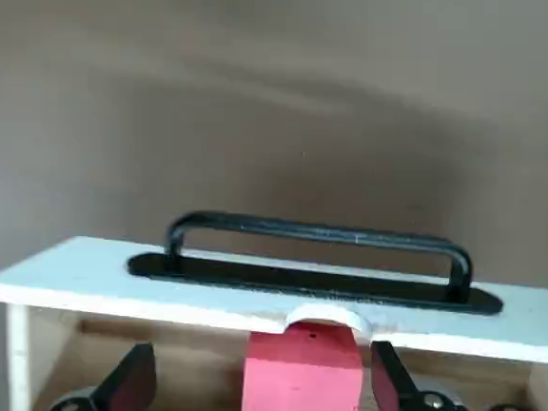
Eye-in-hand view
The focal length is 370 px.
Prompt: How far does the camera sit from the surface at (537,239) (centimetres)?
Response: Approximately 34.4 cm

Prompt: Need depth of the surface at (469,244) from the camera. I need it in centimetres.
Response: Approximately 34.8 cm

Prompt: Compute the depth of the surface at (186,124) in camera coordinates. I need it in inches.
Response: Approximately 13.3 in

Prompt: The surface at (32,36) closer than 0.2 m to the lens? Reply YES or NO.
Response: NO

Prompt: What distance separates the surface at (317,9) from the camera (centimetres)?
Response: Approximately 31.4 cm

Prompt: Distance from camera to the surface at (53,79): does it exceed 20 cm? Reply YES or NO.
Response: YES

